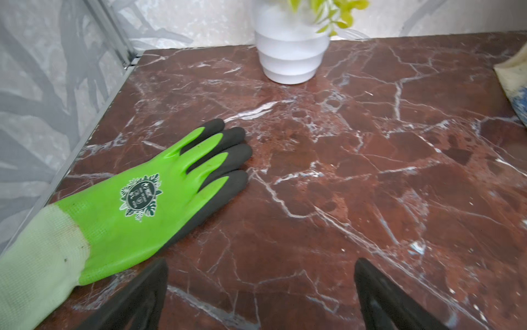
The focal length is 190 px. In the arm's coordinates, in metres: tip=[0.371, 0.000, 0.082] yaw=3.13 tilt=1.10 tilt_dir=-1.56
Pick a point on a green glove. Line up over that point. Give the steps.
Green glove: pixel (105, 228)
Spot straight below the gripper: (266, 284)
Error right in the image ~ -0.142 m
Error up in the image ~ 0.038 m
Image right, in the arm's axes = (cos(yaw), sin(yaw)) = (cos(3.13), sin(3.13)) = (-1.000, 0.012)
Image up, in the arm's axes = (-sin(yaw), cos(yaw)) = (-0.012, -1.000)
Move = error right * image right + error up * image up = -0.142 * (-1.000, 0.012) + 0.038 * (-0.012, -1.000) = (0.142, -0.040) m
Target = tip + move = (0.371, 0.000) + (0.142, -0.040) = (0.513, -0.040) m
Distance to move = sqrt(0.142**2 + (-0.040)**2) = 0.148 m
Already lined up (within 0.02 m)? 0.148 >= 0.02, so no
